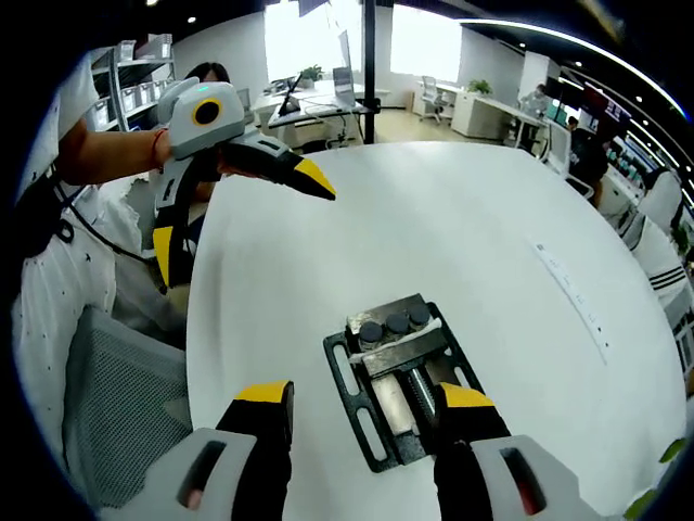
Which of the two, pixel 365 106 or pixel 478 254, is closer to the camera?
pixel 478 254

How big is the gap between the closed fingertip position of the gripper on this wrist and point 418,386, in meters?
0.082

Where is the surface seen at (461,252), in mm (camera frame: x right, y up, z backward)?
(159, 34, -328)

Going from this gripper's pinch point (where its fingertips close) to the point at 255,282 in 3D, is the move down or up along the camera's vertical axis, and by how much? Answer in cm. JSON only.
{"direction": "up", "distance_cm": 5.1}

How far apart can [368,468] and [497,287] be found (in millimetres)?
282

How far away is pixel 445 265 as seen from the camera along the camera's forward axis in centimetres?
31.1

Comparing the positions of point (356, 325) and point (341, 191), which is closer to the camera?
point (356, 325)

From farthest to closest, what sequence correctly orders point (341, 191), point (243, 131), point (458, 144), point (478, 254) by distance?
point (458, 144) > point (341, 191) > point (478, 254) > point (243, 131)

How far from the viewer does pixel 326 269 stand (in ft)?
1.004

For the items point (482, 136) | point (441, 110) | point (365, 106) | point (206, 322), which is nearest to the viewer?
point (206, 322)

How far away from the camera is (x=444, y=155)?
0.561 meters

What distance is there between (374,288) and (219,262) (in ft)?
0.800

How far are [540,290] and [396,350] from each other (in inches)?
10.88

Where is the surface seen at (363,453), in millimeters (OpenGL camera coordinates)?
(6, -167, -168)

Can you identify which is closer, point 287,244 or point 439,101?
point 287,244

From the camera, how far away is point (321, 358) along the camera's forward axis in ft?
0.761

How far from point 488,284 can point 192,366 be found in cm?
41.0

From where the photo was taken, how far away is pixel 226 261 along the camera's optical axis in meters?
0.318

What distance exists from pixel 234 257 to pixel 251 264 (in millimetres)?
37

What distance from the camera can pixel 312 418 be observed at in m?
0.192

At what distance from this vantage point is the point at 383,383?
190 millimetres

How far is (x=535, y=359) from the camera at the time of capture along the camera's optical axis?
0.216 m

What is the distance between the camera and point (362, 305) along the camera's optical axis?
0.895ft

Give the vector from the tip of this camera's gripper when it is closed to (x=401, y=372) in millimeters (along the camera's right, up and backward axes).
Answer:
(35, -26, -63)

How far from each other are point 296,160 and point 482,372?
296mm

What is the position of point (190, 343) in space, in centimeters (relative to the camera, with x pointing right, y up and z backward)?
(-21.9, -9.0, -23.2)

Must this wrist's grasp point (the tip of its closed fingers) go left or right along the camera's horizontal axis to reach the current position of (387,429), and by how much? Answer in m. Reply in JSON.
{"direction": "right", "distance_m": 0.022}
